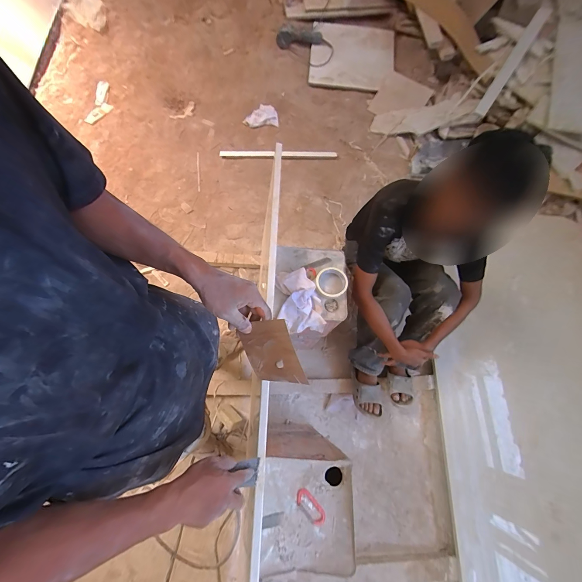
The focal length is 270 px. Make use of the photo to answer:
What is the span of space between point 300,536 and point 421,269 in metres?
0.941

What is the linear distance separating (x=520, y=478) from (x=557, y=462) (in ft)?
0.567

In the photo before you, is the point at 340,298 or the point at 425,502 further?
the point at 425,502

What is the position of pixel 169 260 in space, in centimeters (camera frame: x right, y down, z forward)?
(-16.8, -4.3, 37.3)

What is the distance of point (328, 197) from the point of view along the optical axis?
4.987 ft

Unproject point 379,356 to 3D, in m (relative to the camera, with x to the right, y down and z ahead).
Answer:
(0.334, 0.247, 1.020)

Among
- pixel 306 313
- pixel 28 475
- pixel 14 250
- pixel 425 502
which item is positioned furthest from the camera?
pixel 425 502

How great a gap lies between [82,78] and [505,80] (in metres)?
2.430

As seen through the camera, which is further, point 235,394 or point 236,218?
point 236,218

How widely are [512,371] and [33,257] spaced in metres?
1.627

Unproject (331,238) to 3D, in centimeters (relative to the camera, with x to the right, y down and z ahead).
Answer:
(21.9, -28.0, 145.0)

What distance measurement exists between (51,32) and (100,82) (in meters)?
0.513

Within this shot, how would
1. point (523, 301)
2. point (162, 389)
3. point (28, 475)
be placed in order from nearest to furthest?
1. point (28, 475)
2. point (162, 389)
3. point (523, 301)

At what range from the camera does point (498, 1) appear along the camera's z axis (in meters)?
1.419

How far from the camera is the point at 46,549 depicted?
0.277m

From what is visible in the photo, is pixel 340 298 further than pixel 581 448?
No

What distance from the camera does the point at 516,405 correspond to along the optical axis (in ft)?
3.889

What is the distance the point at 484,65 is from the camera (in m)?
1.536

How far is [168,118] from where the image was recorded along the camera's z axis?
1.595m

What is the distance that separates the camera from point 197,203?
58.24 inches

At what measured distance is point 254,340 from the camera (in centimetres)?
43.7

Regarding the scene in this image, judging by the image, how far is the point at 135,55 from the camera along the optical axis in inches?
68.33

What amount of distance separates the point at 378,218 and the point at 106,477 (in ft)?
2.763
